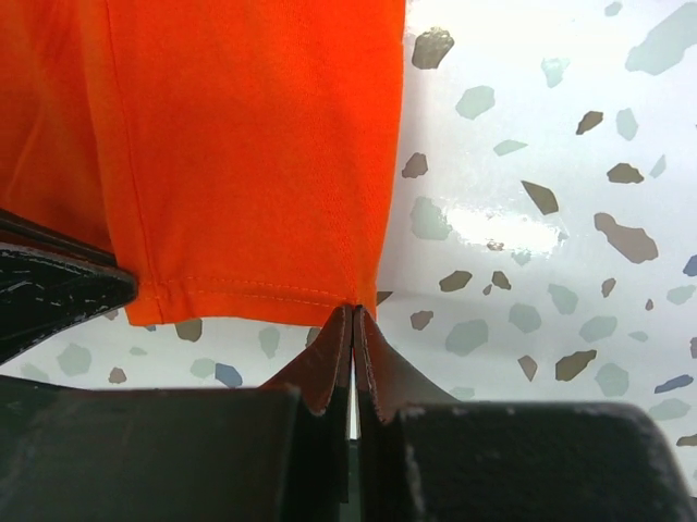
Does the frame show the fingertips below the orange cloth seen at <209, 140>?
Yes

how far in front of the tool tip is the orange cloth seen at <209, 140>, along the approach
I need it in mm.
57 mm

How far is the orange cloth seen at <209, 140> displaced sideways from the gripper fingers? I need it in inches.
Left: 2.1 in

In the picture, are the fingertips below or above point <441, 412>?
Above

